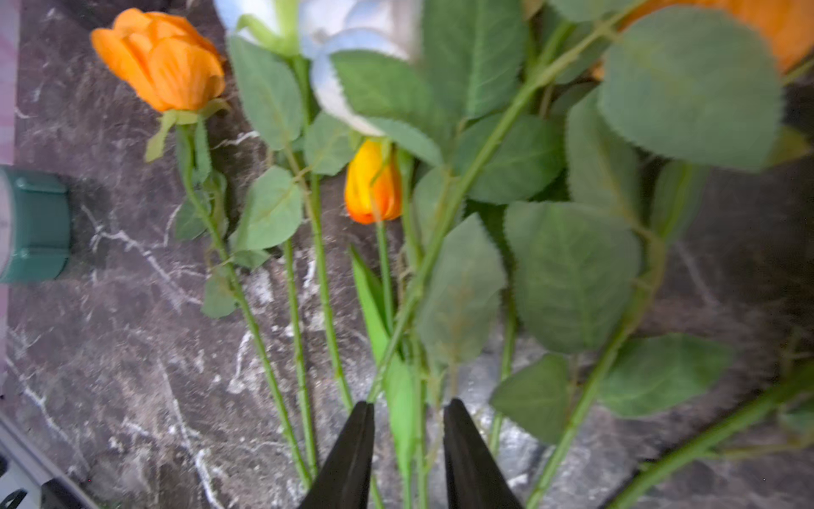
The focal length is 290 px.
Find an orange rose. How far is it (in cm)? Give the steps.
Position in the image: (163, 62)
Edges: (133, 88), (191, 25)
Apparent size = √((191 - 133)² + (88 - 25)²) = 86 px
True size ≈ 5.9 cm
Distance = focal length × true size / apparent size = 290 × 5.9 / 86 = 19.9 cm
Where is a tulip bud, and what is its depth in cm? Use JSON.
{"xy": [374, 184], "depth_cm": 14.4}
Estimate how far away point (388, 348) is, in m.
0.137
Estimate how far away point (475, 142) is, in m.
0.118
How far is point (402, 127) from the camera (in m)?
0.106
